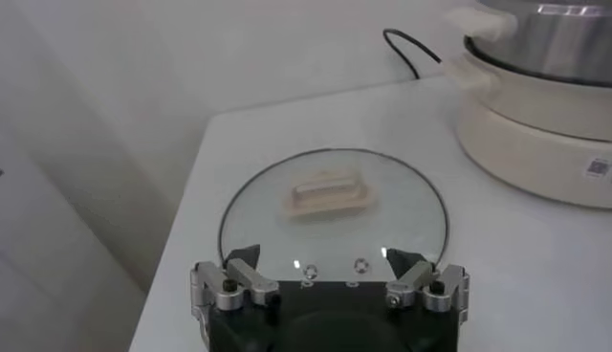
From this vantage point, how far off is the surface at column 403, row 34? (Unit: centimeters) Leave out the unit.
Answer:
54.0
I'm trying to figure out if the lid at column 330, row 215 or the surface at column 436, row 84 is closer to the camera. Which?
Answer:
lid at column 330, row 215
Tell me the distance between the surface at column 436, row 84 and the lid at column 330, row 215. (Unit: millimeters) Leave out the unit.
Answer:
423
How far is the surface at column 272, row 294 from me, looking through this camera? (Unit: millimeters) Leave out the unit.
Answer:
146
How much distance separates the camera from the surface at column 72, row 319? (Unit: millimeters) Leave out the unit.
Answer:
570
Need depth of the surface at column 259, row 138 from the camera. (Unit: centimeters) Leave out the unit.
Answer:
57.6
